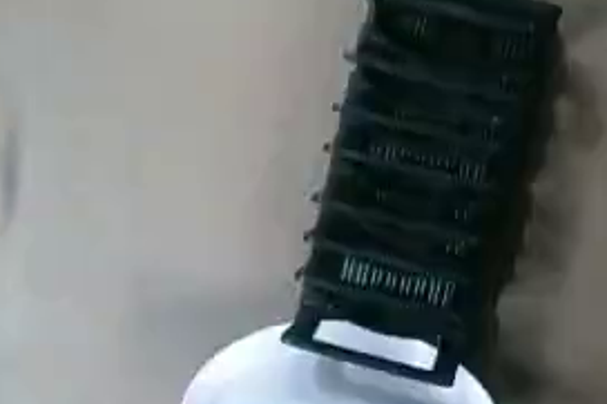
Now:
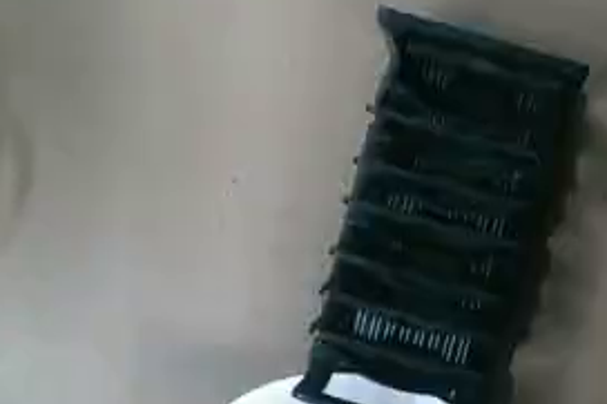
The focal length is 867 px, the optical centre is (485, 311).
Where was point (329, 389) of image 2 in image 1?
[318, 335]
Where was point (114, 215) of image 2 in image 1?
[104, 173]
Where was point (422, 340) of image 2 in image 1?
[409, 285]
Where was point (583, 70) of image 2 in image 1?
[556, 12]
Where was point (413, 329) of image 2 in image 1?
[400, 274]
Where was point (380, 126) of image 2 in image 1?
[360, 74]
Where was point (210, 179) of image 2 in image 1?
[196, 135]
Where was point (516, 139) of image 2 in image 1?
[494, 84]
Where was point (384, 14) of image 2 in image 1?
out of view
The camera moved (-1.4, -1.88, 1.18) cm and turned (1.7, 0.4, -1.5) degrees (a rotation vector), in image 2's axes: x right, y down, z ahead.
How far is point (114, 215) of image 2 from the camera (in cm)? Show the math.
In image 1: (104, 173)
Lens distortion: small
Without the rotation = (104, 173) rotated by (-1.7, -0.4, 1.5) degrees = (102, 189)
Parallax in y = 189 - 215 = -26 px
Pixels from centre = 189 - 311 = -122 px
Depth = (focal length · move down - pixels from centre · move ahead) / parallax = (867 · (-1.88) - (-122) · 1.18) / (-26) = (-1629.96 - (-143.96)) / (-26) = -1486 / (-26) = 57.2 cm
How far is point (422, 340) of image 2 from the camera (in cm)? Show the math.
In image 1: (409, 285)
Lens distortion: small
Without the rotation = (409, 285) rotated by (-1.7, -0.4, 1.5) degrees = (403, 309)
Parallax in y = 309 - 340 = -31 px
Pixels from centre = 309 - 311 = -2 px
Depth = (focal length · move down - pixels from centre · move ahead) / parallax = (867 · (-1.88) - (-2) · 1.18) / (-31) = (-1629.96 - (-2.36)) / (-31) = -1627.6 / (-31) = 52.5 cm
